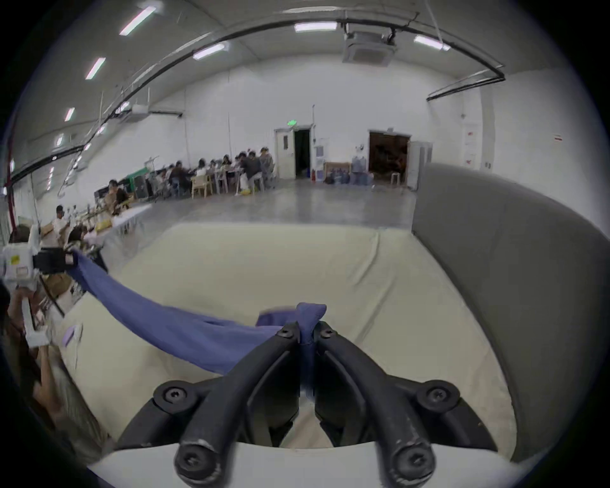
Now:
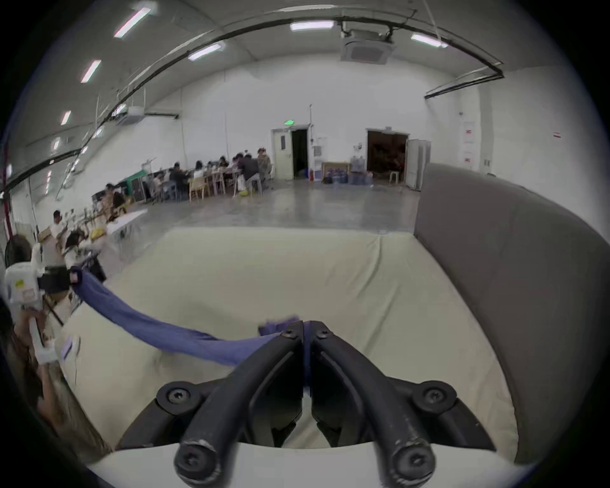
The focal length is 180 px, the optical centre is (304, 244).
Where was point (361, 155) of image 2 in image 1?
[363, 156]
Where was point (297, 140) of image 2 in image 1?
[300, 140]
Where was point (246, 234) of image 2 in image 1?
[247, 230]
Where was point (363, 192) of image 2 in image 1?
[364, 193]
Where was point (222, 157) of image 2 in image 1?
[225, 156]
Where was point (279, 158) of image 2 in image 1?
[282, 157]
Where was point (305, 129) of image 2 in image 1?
[308, 129]
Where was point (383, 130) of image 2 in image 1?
[385, 131]
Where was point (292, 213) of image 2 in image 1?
[293, 212]
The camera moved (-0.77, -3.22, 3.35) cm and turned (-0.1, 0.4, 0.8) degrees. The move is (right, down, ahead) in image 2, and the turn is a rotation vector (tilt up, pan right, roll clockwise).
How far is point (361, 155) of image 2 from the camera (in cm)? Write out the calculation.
In image 1: (363, 156)
Lens distortion: too large to triangulate
Estimated depth ≈ 589.4 cm
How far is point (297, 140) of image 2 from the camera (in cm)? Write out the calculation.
In image 1: (300, 140)
Lens distortion: too large to triangulate
Estimated depth ≈ 611.8 cm
